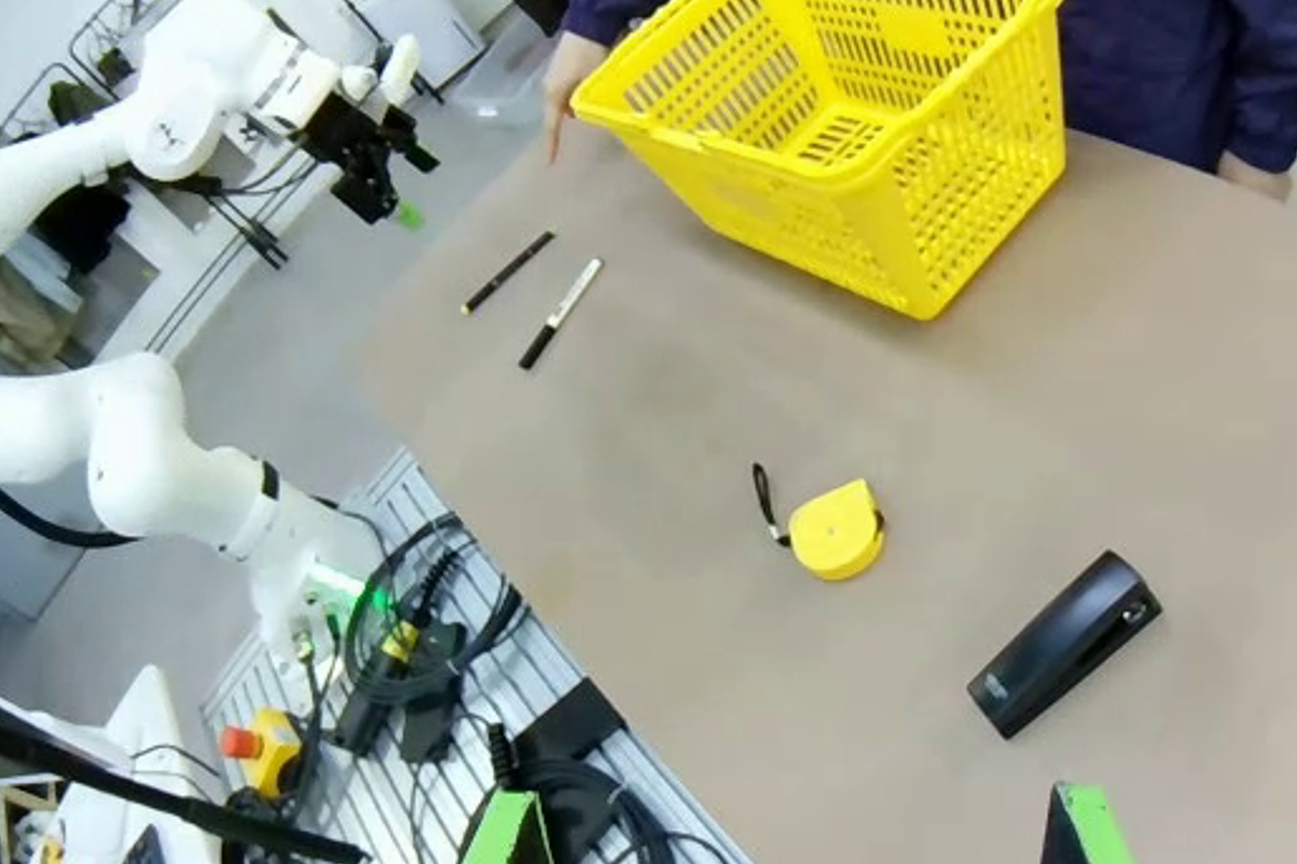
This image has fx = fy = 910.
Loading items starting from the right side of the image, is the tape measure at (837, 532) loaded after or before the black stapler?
After.
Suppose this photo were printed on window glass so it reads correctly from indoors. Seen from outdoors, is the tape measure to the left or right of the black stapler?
Right.
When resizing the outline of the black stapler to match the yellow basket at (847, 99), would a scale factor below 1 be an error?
Yes.
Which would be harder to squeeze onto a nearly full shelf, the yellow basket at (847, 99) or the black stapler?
The yellow basket.
